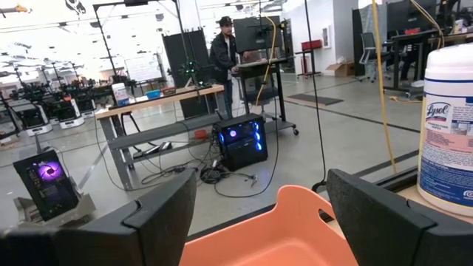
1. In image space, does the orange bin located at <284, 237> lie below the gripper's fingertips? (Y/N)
Y.
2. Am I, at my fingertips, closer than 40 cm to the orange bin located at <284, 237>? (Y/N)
Y.
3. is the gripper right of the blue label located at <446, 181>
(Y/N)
N.
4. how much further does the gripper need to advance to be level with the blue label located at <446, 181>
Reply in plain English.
For the fingertips to be even with the blue label located at <446, 181>, the arm must advance 5.6 in.
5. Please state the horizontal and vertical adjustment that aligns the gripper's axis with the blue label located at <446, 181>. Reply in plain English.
The in-plane displacement from the gripper axis to the blue label located at <446, 181> amounts to 9.0 in right and 3.4 in down.
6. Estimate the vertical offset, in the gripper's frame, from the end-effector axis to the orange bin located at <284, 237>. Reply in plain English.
The up/down move of the end effector in its own frame that lines it up with the orange bin located at <284, 237> is 7.2 in down.
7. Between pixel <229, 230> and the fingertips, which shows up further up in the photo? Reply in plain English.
In the photo, the fingertips appear further up.
